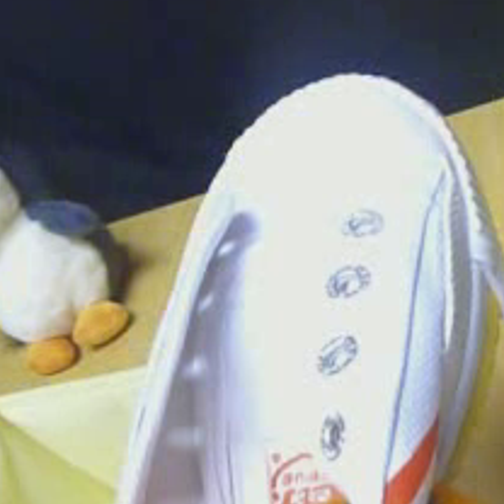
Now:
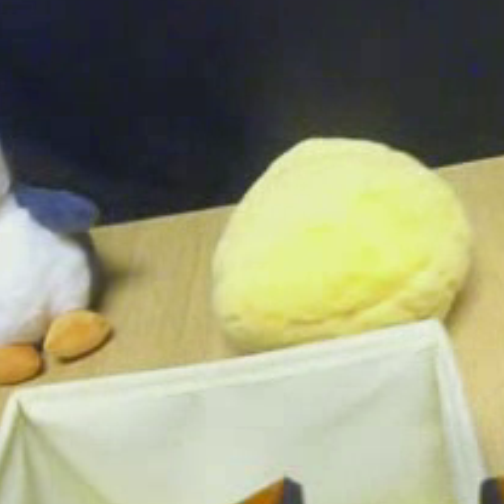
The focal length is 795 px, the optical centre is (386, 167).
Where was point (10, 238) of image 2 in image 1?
[27, 248]
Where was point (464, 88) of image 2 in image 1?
[451, 43]
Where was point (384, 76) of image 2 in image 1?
[373, 41]
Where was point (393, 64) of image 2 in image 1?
[380, 28]
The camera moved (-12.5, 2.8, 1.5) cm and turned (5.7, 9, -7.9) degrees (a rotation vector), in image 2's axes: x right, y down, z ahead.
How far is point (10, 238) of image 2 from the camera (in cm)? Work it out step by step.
In image 1: (27, 248)
Lens distortion: too large to triangulate
Depth ~ 54.5 cm
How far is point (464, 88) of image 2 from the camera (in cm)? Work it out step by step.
In image 1: (451, 43)
Lens distortion: too large to triangulate
Depth ~ 73.6 cm
